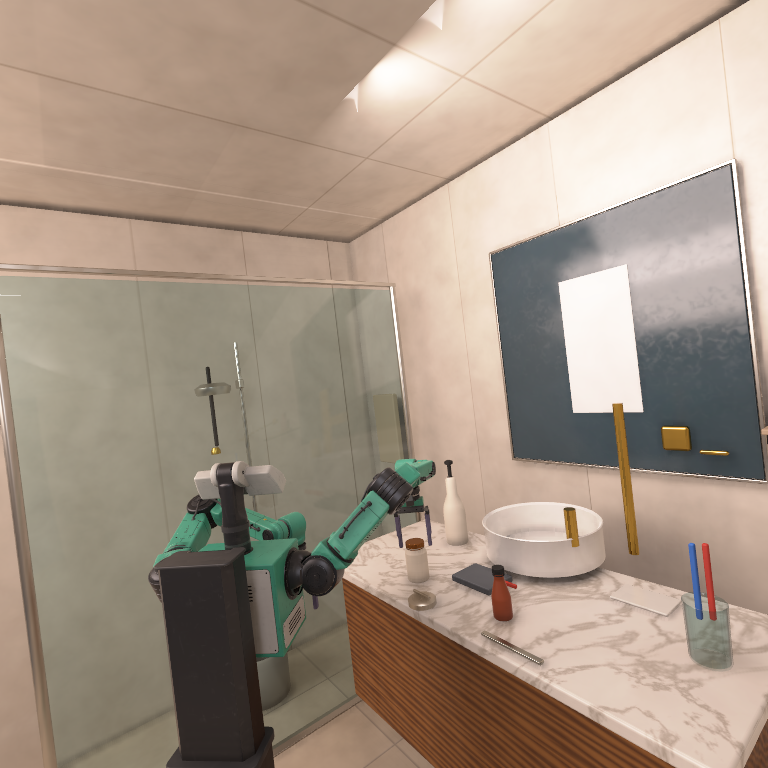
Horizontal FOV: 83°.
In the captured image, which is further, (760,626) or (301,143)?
(301,143)

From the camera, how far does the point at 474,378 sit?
2.318 metres

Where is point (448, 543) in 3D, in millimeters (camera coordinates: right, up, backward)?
(264, -652, -1779)

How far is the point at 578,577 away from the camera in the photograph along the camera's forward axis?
1390 mm

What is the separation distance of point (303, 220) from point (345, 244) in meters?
0.492

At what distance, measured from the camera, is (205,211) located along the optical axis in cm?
238.5

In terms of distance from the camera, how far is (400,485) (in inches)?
41.46

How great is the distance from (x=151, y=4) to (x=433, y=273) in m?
1.660

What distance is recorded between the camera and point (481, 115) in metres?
1.784

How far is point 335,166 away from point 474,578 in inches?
73.22

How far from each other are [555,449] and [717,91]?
138.4cm

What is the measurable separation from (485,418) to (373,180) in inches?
53.83

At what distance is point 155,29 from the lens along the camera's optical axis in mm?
1196

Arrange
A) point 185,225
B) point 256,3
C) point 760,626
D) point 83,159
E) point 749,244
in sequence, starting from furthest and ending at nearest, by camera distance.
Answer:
point 185,225 > point 83,159 > point 749,244 > point 256,3 > point 760,626

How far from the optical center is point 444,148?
6.603ft

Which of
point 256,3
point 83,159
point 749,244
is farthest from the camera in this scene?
point 83,159

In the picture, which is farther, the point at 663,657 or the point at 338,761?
the point at 338,761

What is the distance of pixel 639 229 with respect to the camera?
1591mm

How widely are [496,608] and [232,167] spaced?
202.8 centimetres

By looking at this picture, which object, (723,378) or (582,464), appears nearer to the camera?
(723,378)

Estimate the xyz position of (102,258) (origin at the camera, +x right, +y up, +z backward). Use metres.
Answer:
(-1.440, 0.642, -2.225)

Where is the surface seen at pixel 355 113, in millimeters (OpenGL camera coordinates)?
(-110, 1040, -1673)

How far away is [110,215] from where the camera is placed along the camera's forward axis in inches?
90.47
